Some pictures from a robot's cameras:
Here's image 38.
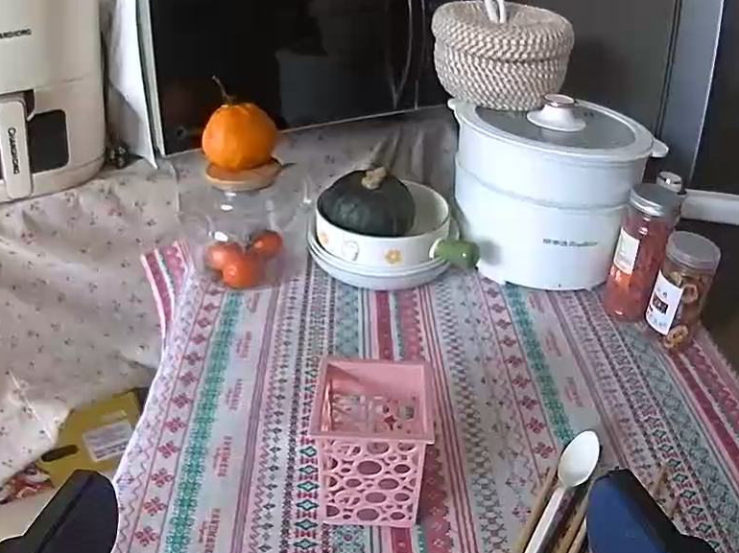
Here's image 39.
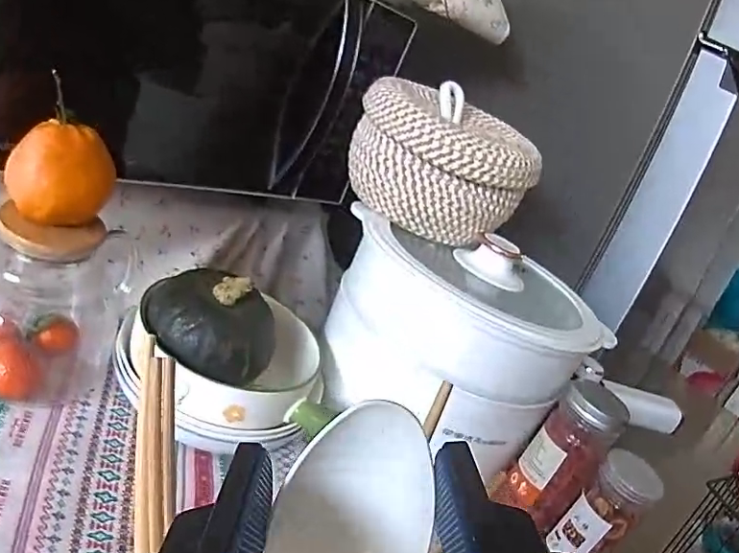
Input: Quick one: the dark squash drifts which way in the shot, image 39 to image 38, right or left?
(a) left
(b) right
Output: b
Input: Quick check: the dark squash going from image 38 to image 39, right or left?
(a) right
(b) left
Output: b
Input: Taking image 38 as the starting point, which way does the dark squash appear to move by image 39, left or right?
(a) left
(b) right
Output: a
